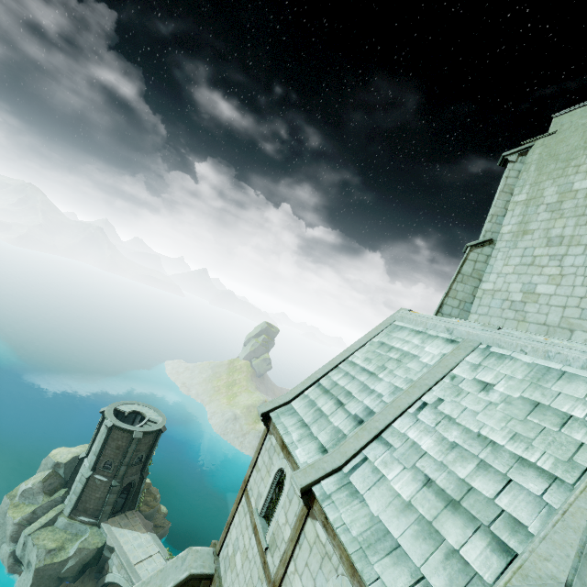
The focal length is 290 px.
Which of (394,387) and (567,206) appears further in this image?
(567,206)

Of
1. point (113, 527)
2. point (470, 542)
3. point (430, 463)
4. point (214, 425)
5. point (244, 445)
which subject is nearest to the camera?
point (470, 542)

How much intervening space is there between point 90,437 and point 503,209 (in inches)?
3113

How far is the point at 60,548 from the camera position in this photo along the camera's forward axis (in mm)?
28359

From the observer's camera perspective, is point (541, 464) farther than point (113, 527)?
No

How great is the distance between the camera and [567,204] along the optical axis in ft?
33.9

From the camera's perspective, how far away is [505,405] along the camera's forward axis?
273 inches

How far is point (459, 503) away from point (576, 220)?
1002 cm

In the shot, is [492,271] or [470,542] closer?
[470,542]

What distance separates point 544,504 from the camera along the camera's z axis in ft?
16.6

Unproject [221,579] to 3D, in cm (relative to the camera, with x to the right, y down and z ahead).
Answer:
(-252, 999, 1027)

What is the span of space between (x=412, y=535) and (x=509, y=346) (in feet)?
18.6

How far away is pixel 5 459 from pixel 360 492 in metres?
69.7

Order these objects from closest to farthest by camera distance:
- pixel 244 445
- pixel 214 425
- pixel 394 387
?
1. pixel 394 387
2. pixel 244 445
3. pixel 214 425

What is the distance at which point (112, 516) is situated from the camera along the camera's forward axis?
32.8 meters

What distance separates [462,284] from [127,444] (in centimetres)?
3631

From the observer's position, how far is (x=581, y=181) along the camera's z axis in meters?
10.2

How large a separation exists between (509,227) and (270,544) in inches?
558

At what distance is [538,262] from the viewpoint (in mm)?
10445

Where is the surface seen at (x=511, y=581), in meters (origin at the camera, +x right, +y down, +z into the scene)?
(3.27, 4.32, 4.41)

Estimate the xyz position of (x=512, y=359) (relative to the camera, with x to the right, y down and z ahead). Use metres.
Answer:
(5.96, 1.79, 8.00)

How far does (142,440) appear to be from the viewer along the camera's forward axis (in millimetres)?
33000

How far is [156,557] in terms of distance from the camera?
29891mm
